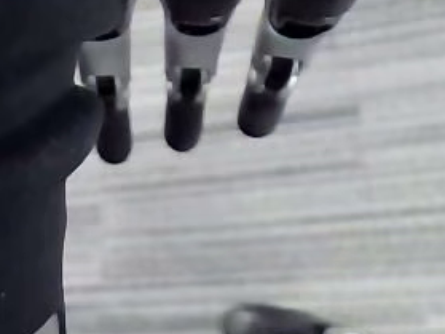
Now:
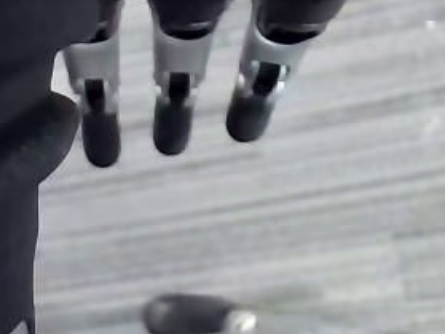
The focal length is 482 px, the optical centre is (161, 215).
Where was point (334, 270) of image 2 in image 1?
[438, 296]
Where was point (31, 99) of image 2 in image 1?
on the gripper
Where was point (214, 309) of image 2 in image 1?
[302, 324]
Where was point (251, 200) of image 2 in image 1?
[349, 212]
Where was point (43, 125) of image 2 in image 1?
on the gripper
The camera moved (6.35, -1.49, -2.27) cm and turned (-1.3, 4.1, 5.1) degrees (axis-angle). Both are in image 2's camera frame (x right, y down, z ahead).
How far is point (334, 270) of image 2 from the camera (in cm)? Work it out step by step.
Same point in image 1: (438, 296)
Lens distortion: small
Corrected for the turn = (438, 296) rotated by (1.3, -4.1, -5.1) degrees = (398, 260)
Disparity in x = 398 - 334 = 64 px
Pixels from centre = 398 - 161 = 237 px
Depth = (focal length × move right - pixels from centre × move ahead) / disparity = (482 × 6.35 - 237 × (-2.27)) / 64 = (3060.7 - (-537.99)) / 64 = 3598.69 / 64 = 56.2 cm
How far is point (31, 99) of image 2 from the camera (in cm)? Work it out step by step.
Same point in image 1: it moves with the camera, so can't triangulate
Estimated depth ≈ 6.0 cm
